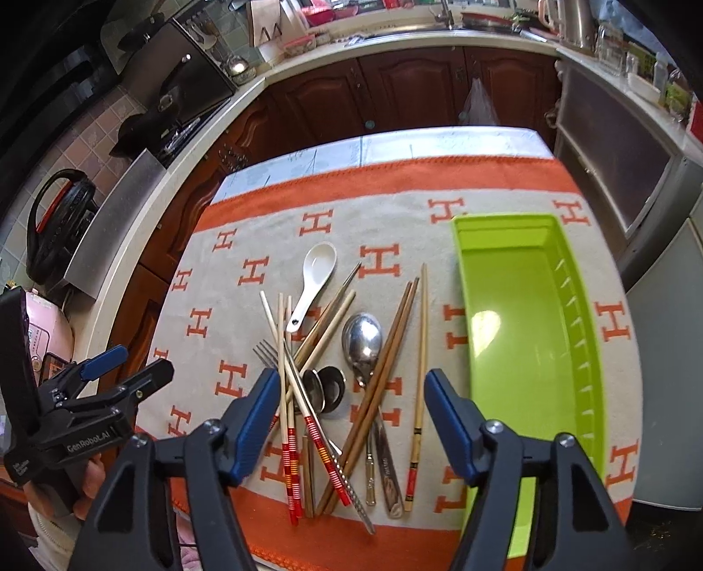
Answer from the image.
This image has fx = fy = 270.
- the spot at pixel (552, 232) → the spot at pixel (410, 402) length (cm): 22.5
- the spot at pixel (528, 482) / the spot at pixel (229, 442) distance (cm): 23.4
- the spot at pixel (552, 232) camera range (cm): 21.6
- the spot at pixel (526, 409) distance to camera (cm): 18.4
